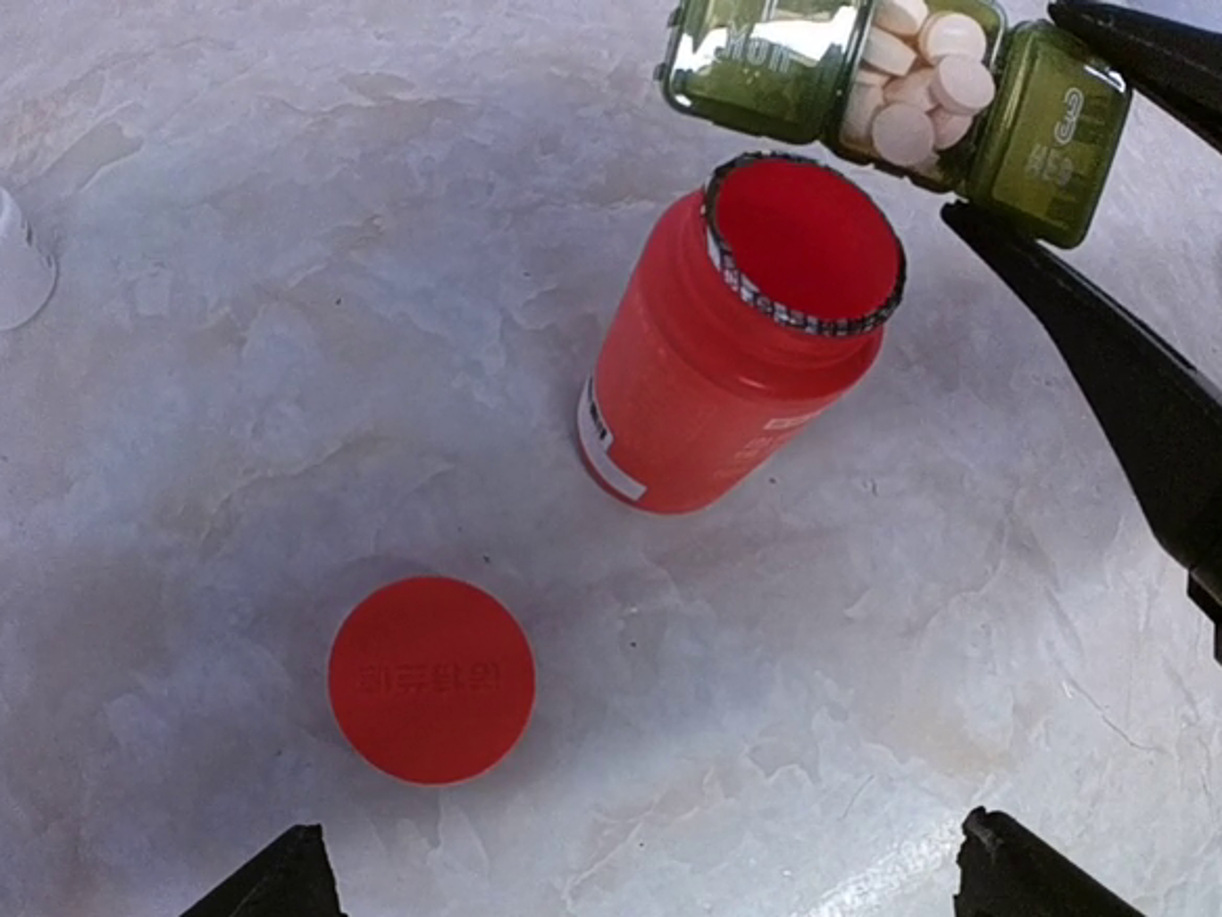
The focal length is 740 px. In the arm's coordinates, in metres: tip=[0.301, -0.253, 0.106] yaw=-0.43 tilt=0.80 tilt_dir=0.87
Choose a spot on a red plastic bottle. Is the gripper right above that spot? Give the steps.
Red plastic bottle: pixel (764, 292)
Spot straight below the gripper: (549, 803)
Offset right in the image ~ 0.022 m
Offset up in the image ~ 0.091 m
Image right, in the arm's axes = (cos(yaw), sin(yaw)) = (cos(-0.43), sin(-0.43)) = (0.909, -0.417)
Image up, in the arm's axes = (-sin(yaw), cos(yaw)) = (0.417, 0.909)
Move = offset right * image right + offset up * image up = 0.022 * (0.909, -0.417) + 0.091 * (0.417, 0.909) = (0.058, 0.074) m
New position = tip + move = (0.301, -0.253) + (0.058, 0.074) = (0.359, -0.179) m
Distance to move = sqrt(0.058**2 + 0.074**2) = 0.094 m
Lined up (within 0.02 m)? 0.094 >= 0.02, so no
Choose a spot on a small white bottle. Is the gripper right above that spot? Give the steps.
Small white bottle: pixel (11, 273)
Spot straight below the gripper: (549, 803)
Offset right in the image ~ -0.177 m
Offset up in the image ~ 0.140 m
Image right, in the arm's axes = (cos(yaw), sin(yaw)) = (cos(-0.43), sin(-0.43)) = (0.909, -0.417)
Image up, in the arm's axes = (-sin(yaw), cos(yaw)) = (0.417, 0.909)
Move = offset right * image right + offset up * image up = -0.177 * (0.909, -0.417) + 0.140 * (0.417, 0.909) = (-0.103, 0.201) m
New position = tip + move = (0.301, -0.253) + (-0.103, 0.201) = (0.198, -0.052) m
Distance to move = sqrt((-0.103)**2 + 0.201**2) = 0.226 m
Lined up (within 0.02 m)? 0.226 >= 0.02, so no
